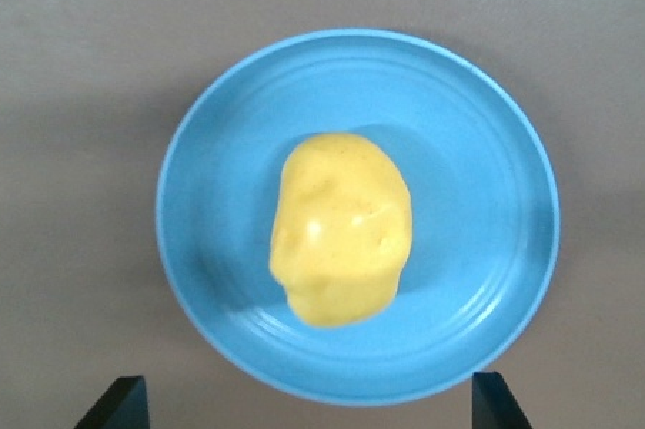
1. What is the forward (approach-axis) distance from the jaw tips to the potato at pixel (341, 227)? A rough figure will do.
~79 mm
2. How much should the claw move across and up or down to aim at the potato at pixel (341, 227)? A rough figure will do.
Right by 9 mm; up by 33 mm
